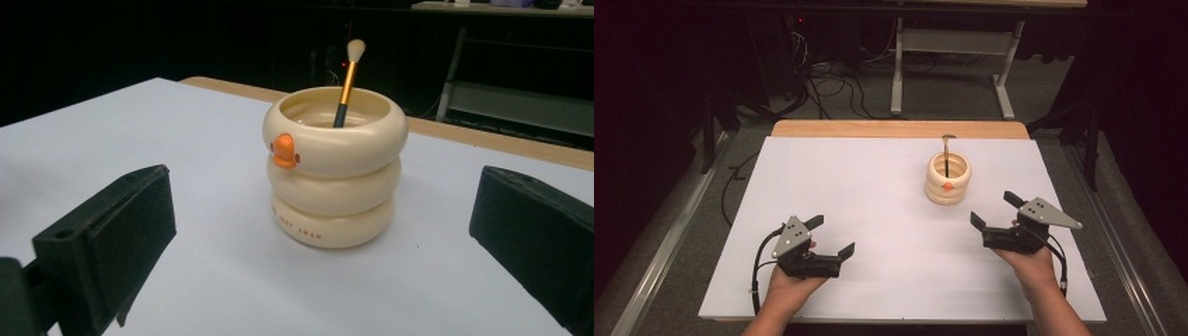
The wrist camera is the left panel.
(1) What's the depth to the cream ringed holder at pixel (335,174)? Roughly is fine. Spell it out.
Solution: nineteen centimetres
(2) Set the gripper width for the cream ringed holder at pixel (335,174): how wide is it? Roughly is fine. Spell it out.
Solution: ten centimetres
